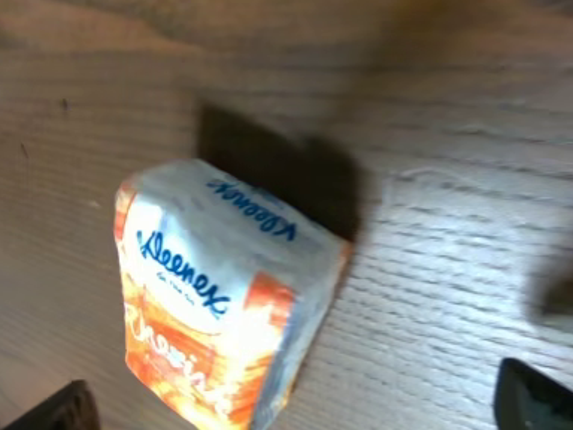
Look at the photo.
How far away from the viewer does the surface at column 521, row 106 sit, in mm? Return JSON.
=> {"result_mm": 86}
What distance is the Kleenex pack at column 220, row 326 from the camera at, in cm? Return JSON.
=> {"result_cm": 10.4}
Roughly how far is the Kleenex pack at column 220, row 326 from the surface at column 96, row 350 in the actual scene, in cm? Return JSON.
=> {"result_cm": 14.7}
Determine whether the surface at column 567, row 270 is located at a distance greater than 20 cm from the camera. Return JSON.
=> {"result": false}
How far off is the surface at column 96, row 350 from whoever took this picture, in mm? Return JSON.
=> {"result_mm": 224}
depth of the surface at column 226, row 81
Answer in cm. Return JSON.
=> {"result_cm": 11.8}
